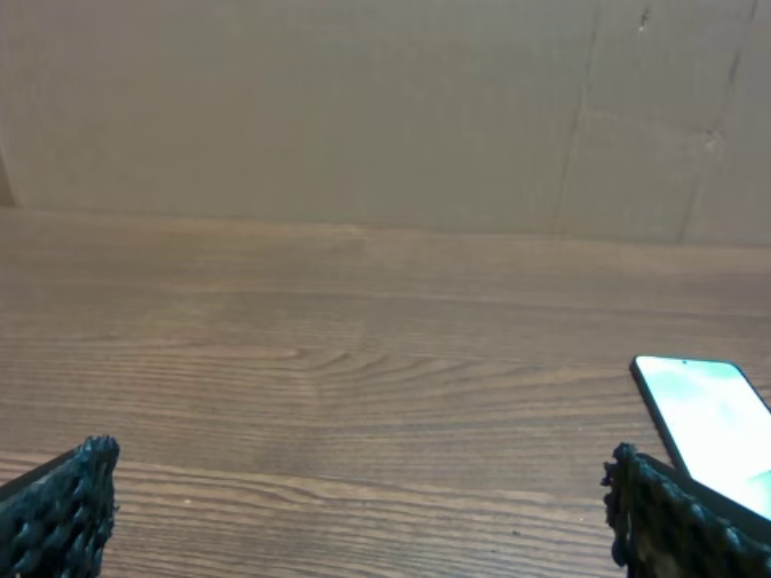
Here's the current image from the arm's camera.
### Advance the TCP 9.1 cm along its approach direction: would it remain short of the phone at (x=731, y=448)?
Yes

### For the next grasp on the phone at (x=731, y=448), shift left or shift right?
Easy: right.

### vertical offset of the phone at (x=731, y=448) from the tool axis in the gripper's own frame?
Shift 15.1 cm down.

